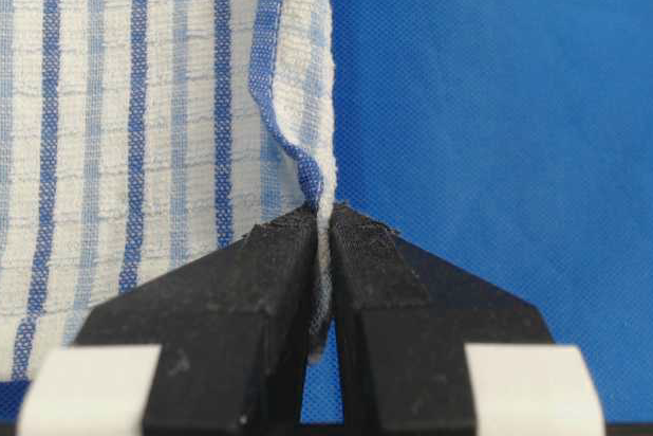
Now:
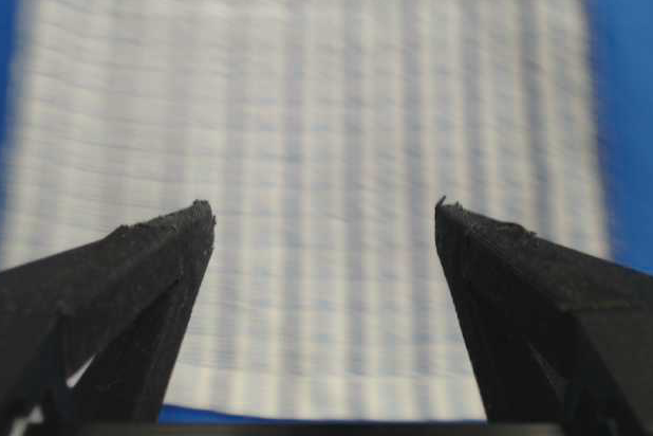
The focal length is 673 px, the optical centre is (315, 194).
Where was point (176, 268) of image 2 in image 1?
on the gripper
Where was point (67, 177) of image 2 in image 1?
out of view
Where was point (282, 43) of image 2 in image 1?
out of view
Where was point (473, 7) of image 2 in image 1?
out of view
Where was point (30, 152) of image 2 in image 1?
out of view
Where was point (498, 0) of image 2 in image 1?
out of view
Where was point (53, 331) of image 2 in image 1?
on the gripper
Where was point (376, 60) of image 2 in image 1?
out of view
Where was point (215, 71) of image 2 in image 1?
out of view
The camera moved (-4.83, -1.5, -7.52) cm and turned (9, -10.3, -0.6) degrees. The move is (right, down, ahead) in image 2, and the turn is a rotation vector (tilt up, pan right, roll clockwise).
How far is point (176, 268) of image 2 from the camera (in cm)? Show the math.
In image 1: it moves with the camera, so can't triangulate
Depth by eye ≈ 13.9 cm
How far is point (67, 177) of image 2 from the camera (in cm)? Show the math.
In image 1: out of view, so can't triangulate
Depth by eye ≈ 30.4 cm
